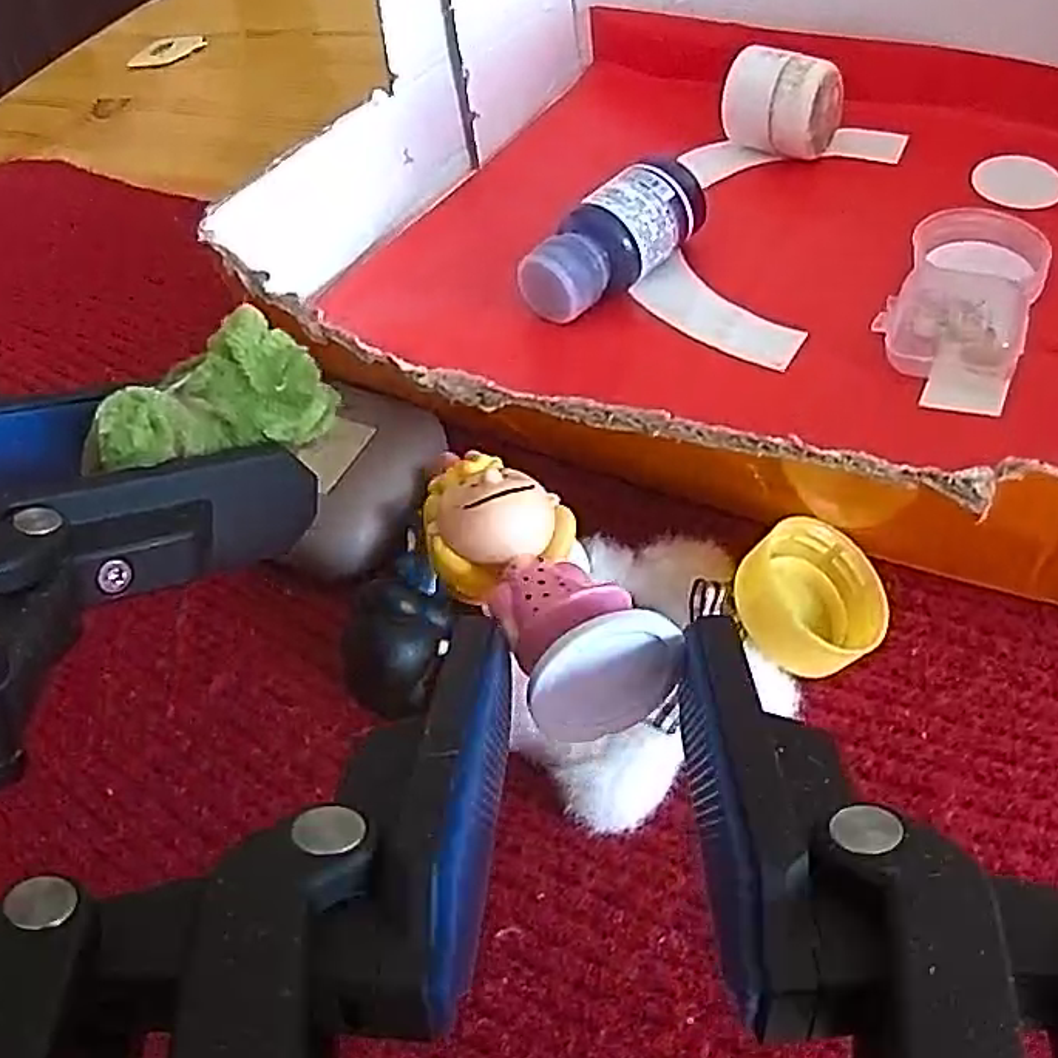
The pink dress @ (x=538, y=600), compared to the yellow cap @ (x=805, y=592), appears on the left side in the image.
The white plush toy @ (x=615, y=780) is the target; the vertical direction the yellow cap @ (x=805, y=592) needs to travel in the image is down.
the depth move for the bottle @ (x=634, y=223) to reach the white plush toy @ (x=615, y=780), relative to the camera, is closer
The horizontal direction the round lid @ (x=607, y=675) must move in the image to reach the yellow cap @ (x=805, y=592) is right.
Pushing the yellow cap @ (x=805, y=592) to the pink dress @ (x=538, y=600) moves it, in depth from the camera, closer
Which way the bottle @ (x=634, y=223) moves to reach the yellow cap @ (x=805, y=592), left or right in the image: right.
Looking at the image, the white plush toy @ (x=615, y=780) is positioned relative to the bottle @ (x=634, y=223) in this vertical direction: down.
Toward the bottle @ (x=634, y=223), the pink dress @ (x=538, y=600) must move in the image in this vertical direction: up.
